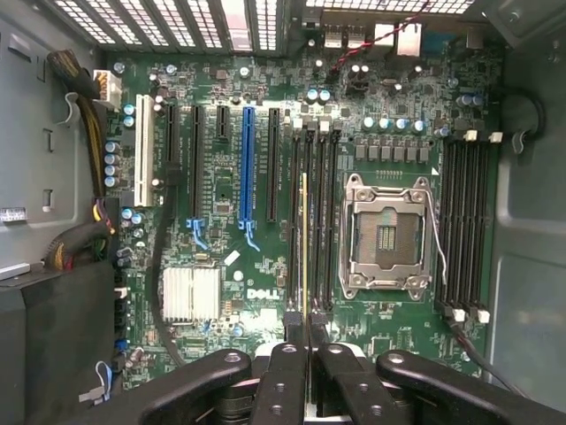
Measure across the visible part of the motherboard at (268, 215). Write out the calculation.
True size ≈ 30.5 cm
Edge pixels: (122, 220), (494, 208)
Size in the image = sqrt((494 - 122)^2 + (220 - 208)^2) = 372 px
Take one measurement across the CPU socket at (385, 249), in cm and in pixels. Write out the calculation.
True size ≈ 8.3 cm
Edge pixels: (384, 289), (388, 188)
Size in the image = sqrt((388 - 384)^2 + (289 - 188)^2) = 101 px
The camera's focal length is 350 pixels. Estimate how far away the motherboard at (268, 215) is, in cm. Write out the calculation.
Depth = focal length * true size / size in the image = 350 * 30.5 / 372 = 28.7 cm
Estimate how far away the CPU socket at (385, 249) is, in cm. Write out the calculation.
Depth = focal length * true size / size in the image = 350 * 8.3 / 101 = 28.8 cm
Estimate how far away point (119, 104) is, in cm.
27.6
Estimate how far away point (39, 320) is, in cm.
18.0
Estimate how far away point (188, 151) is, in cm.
28.1
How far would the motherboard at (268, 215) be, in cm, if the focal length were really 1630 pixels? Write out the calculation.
Depth = focal length * true size / size in the image = 1630 * 30.5 / 372 = 133.6 cm
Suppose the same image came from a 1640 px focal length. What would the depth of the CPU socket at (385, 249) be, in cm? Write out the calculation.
Depth = focal length * true size / size in the image = 1640 * 8.3 / 101 = 134.8 cm
